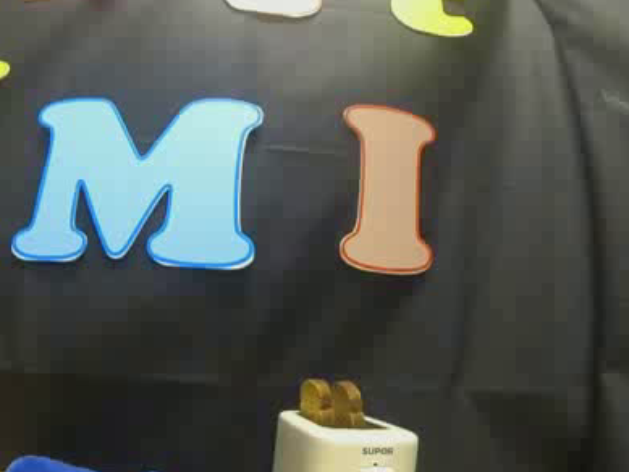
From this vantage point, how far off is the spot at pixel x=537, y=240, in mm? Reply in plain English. In camera coordinates, the spot at pixel x=537, y=240 has a depth of 800mm.
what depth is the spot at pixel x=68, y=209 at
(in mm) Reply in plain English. The distance from the camera to the spot at pixel x=68, y=209 is 678mm.
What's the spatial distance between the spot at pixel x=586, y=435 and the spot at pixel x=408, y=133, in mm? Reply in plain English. Taking depth into account, the spot at pixel x=586, y=435 and the spot at pixel x=408, y=133 are 602mm apart.
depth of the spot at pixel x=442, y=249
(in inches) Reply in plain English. From the lens, the spot at pixel x=442, y=249 is about 32.4in away.
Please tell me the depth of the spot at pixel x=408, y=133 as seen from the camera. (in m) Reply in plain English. The spot at pixel x=408, y=133 has a depth from the camera of 0.866m.
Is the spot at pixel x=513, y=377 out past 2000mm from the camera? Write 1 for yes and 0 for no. 0
